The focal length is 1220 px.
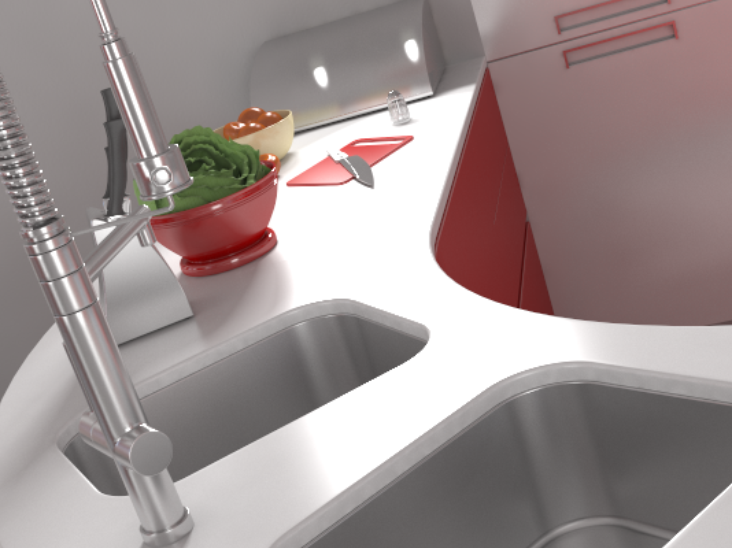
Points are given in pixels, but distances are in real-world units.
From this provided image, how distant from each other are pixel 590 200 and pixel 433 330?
5.42ft

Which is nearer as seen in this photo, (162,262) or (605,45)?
(162,262)

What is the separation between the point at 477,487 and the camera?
1.19 meters

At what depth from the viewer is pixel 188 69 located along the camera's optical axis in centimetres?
298

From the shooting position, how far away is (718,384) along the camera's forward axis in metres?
1.07

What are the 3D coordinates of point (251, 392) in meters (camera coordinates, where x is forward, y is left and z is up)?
(1.58, 0.15, -0.15)

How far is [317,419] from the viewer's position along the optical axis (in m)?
1.25

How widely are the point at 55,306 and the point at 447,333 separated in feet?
1.61

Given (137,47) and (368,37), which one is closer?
(368,37)

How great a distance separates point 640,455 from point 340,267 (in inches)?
24.6

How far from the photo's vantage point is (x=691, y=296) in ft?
9.83

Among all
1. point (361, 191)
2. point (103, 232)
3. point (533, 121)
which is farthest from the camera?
point (533, 121)

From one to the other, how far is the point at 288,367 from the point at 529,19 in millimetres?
1482

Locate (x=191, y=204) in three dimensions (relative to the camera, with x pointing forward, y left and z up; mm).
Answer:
(1792, 258, 102)

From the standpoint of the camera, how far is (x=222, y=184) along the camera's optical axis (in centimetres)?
183

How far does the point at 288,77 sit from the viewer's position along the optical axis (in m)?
2.69

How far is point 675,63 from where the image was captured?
9.19ft

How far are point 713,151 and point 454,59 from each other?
64cm

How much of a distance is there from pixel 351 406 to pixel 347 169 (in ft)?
3.23

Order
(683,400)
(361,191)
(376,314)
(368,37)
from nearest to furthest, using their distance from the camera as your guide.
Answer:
(683,400) < (376,314) < (361,191) < (368,37)

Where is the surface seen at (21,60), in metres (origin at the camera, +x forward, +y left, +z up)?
(3.03, 0.86, 0.53)

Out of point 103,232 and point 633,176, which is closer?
point 103,232

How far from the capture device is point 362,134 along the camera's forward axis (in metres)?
2.46
